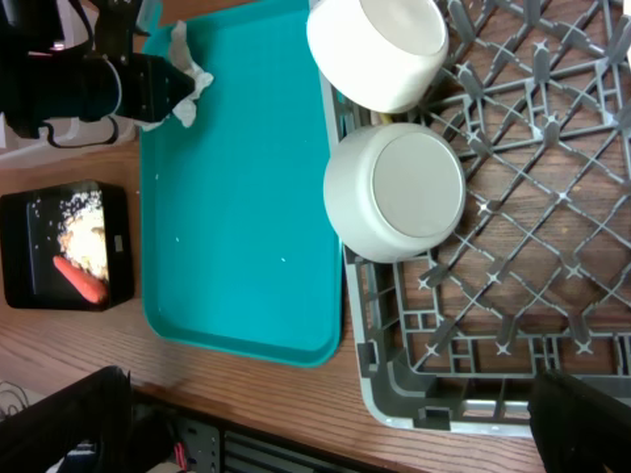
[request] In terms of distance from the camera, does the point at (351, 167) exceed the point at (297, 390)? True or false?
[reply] False
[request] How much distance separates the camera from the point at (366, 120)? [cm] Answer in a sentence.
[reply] The camera is 39.7 cm from the point at (366, 120).
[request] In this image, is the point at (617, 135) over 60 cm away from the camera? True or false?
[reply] False
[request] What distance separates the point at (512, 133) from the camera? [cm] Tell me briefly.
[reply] Roughly 37.2 cm.
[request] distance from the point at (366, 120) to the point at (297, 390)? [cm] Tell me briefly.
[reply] approx 31.4 cm
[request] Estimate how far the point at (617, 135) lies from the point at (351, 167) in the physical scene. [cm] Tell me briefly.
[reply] Roughly 21.8 cm in a straight line.
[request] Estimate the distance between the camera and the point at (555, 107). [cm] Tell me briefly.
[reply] 35.2 cm from the camera.
